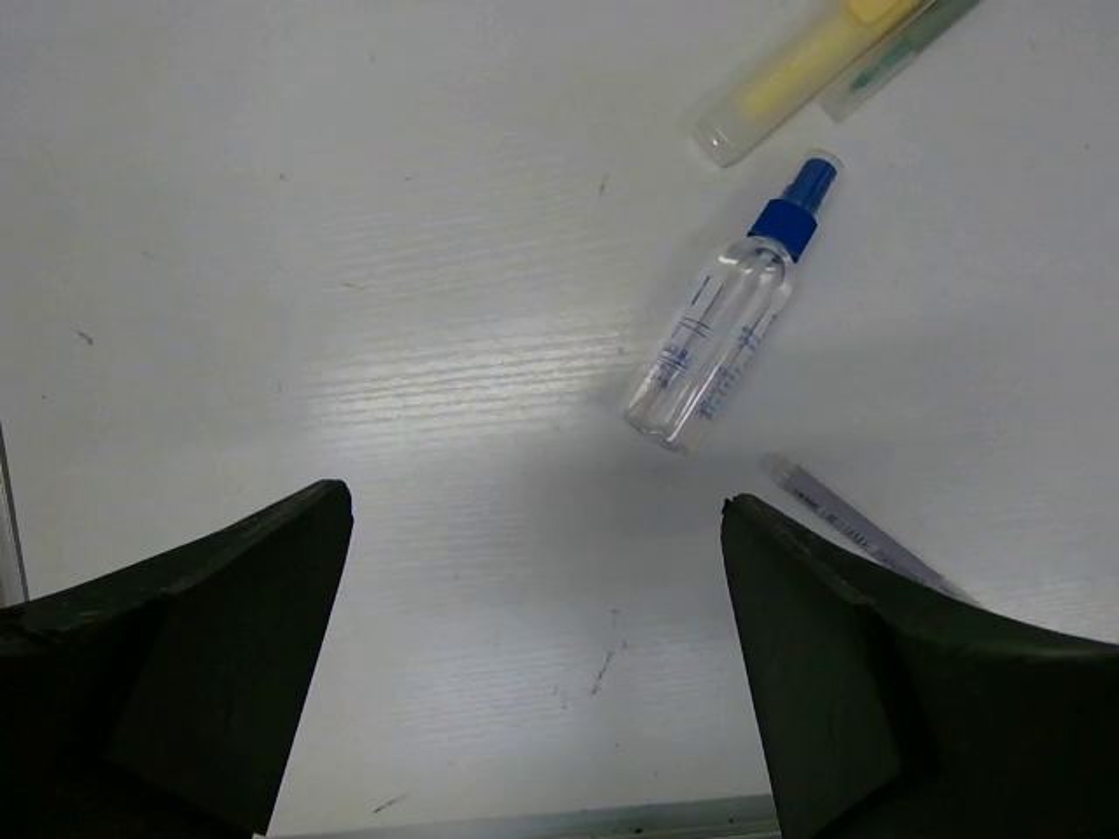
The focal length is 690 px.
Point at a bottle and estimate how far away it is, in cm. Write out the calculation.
Location: (740, 298)
Edges: (702, 274), (776, 318)
Size in pixels = √((776 − 702)² + (318 − 274)²) = 86 px
Real size ≈ 3.4 cm
Depth = focal length × real size / size in pixels = 690 × 3.4 / 86 = 27.3 cm
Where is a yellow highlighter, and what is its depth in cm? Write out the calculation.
Location: (775, 91)
Edges: (789, 42), (825, 85)
Size in pixels = √((825 − 789)² + (85 − 42)²) = 56 px
Real size ≈ 2.3 cm
Depth = focal length × real size / size in pixels = 690 × 2.3 / 56 = 28.3 cm
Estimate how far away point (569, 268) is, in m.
0.293
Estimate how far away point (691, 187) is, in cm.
28.9
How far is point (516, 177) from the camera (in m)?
0.293
